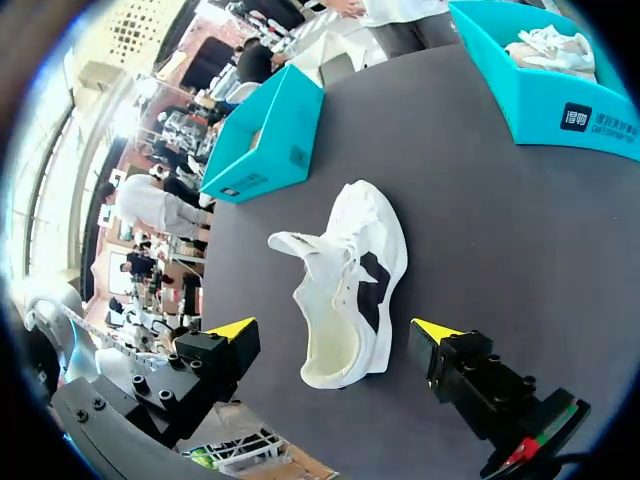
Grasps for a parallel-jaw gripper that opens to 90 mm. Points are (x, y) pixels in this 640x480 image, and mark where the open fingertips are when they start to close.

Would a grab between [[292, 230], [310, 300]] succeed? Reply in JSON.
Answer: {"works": true}

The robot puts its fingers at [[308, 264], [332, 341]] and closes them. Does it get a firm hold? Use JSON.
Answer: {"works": false, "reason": "finger_hits_object"}

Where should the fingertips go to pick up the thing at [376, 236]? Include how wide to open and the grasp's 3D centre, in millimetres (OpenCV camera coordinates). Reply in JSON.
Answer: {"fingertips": [[302, 277], [312, 214]], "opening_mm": 63, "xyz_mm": [-27, -1, 206]}

